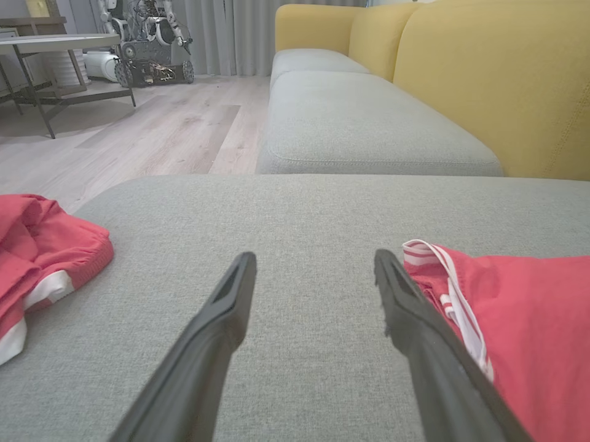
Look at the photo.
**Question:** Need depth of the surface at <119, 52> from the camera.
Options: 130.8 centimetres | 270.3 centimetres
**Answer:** 270.3 centimetres

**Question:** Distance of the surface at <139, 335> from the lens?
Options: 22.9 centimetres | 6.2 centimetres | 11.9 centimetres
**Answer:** 22.9 centimetres

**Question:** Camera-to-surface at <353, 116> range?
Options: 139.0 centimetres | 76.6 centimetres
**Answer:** 76.6 centimetres

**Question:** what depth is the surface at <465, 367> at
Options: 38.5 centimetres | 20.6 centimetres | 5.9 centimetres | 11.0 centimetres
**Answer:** 5.9 centimetres

